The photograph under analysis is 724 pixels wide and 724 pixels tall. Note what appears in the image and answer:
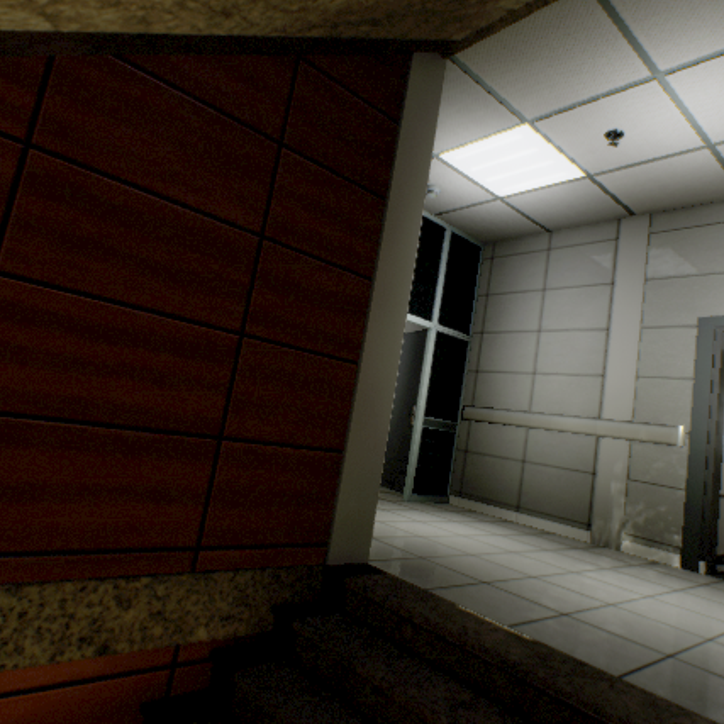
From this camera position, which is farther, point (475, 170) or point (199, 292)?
point (475, 170)

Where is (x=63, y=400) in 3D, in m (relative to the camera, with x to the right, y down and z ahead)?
(-1.16, 0.15, 2.21)

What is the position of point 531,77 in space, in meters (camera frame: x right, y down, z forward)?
(1.18, -1.97, 3.61)

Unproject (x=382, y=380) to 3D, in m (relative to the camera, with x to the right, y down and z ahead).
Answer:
(0.13, 0.10, 3.20)

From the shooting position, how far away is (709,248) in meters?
4.77

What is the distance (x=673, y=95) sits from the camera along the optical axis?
353cm

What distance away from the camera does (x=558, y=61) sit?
3415mm

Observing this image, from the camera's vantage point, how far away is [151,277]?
2401 mm

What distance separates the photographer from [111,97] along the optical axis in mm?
2281

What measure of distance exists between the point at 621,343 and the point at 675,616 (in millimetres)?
2904

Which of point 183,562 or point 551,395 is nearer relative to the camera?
point 183,562

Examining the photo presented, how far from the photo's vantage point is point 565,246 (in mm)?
5957

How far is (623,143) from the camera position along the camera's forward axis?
4.16m

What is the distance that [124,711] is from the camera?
7.82ft

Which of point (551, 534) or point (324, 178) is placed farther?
point (551, 534)

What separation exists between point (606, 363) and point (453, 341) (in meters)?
1.85

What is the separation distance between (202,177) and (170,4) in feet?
2.37

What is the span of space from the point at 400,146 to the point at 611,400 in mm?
3400

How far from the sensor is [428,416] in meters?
6.32

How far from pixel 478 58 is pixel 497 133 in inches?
36.3

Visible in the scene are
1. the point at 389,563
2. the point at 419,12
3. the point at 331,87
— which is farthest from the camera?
the point at 389,563

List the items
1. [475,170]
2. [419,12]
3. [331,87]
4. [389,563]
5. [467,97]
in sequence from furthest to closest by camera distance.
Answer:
1. [475,170]
2. [467,97]
3. [389,563]
4. [331,87]
5. [419,12]

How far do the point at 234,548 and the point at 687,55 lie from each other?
3.83 meters
